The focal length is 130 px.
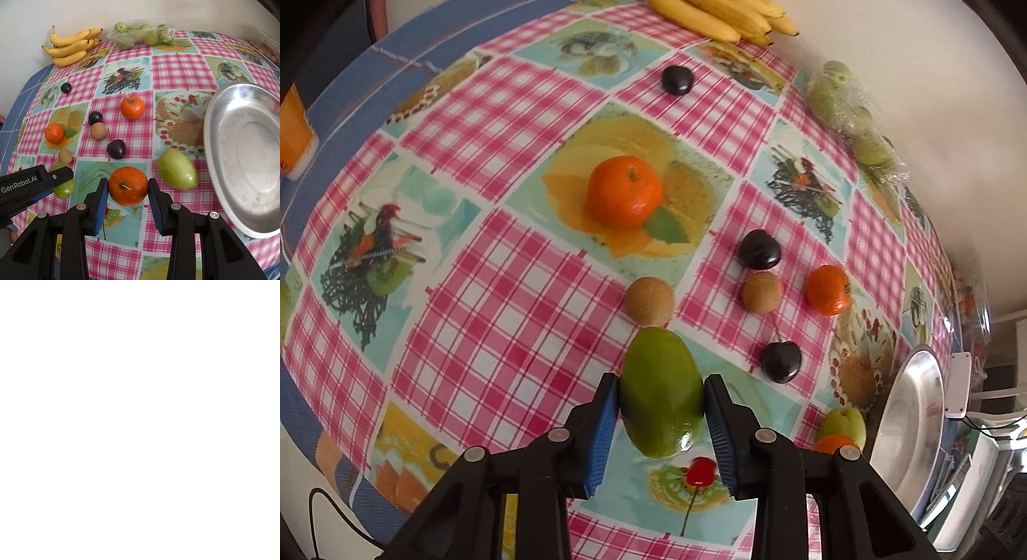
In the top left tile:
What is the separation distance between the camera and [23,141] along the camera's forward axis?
26.6cm

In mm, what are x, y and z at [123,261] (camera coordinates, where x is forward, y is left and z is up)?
(116, 17, -158)

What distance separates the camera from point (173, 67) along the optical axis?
0.24 metres

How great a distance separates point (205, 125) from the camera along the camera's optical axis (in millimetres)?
144

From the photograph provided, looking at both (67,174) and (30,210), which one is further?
(30,210)

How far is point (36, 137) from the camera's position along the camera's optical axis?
0.25m

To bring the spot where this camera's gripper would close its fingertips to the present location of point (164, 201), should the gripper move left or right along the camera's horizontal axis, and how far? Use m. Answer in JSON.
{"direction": "right", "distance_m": 0.029}

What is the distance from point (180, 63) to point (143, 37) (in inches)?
5.14

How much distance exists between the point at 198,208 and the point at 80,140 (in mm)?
212

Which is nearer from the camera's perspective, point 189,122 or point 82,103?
point 189,122

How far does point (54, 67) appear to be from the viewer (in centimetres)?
41.6

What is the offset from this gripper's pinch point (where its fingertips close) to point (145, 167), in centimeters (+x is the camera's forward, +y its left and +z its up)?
(4.6, -1.9, 0.7)

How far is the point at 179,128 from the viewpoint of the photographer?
0.18m

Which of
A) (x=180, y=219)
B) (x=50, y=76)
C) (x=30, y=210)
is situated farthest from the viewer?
(x=50, y=76)

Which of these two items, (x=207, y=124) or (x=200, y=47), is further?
(x=200, y=47)

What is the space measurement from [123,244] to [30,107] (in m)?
0.47

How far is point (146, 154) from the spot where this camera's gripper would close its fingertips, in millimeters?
62

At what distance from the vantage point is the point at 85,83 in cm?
28.5

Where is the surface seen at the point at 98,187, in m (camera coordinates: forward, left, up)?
(0.094, 0.031, -0.037)

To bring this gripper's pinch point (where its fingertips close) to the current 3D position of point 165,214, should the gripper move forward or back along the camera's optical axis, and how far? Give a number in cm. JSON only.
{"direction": "back", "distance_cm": 5.7}

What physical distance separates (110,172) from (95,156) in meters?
0.04

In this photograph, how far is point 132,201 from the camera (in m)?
0.10

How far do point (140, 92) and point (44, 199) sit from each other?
266 millimetres

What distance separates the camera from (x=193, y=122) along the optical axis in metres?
0.18

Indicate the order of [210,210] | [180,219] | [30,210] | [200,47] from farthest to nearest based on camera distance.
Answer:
1. [200,47]
2. [30,210]
3. [210,210]
4. [180,219]

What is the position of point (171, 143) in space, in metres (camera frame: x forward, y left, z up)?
(0.178, -0.043, -0.005)

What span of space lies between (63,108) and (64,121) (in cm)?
4.2
